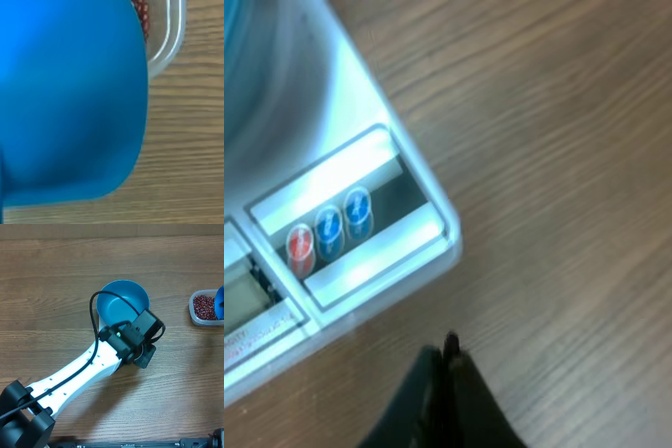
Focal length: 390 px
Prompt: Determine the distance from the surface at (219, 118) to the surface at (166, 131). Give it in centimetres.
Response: 5 centimeters

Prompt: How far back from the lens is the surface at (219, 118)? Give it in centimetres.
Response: 37 centimeters

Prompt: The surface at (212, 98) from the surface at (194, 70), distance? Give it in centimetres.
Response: 3 centimeters

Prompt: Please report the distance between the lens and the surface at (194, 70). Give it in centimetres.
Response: 36 centimeters

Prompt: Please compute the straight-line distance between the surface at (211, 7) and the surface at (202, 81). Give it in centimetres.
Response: 6 centimeters

